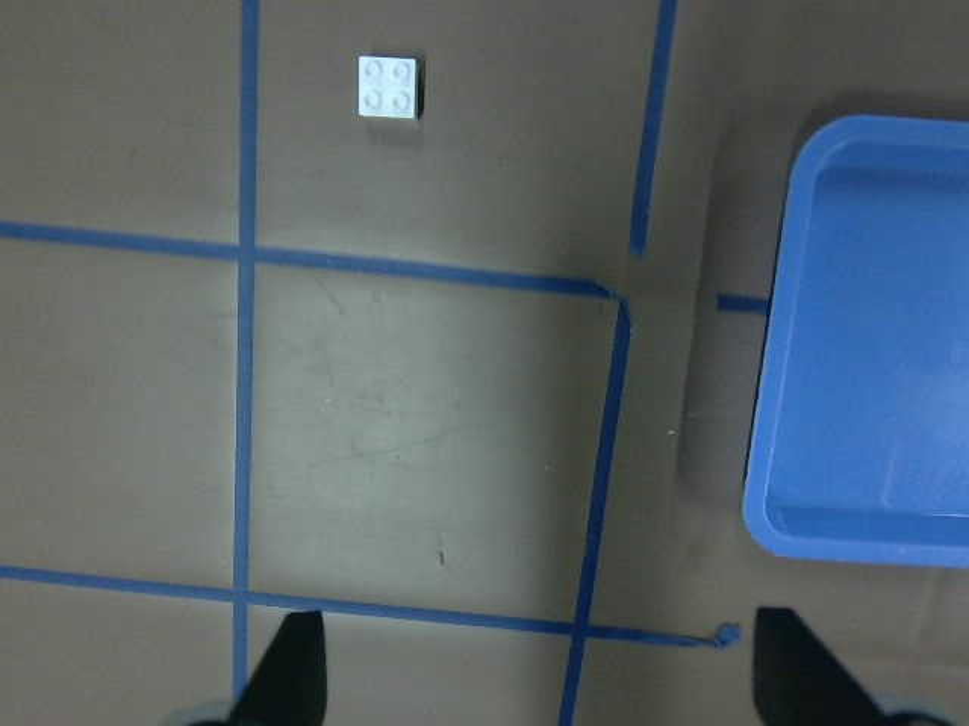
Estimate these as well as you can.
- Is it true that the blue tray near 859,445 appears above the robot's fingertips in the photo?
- yes
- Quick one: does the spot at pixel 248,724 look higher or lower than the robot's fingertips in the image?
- lower
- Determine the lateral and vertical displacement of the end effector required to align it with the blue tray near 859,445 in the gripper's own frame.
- 9.1 inches to the right / 1.2 inches down
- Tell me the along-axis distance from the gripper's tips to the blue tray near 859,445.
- 12.0 inches
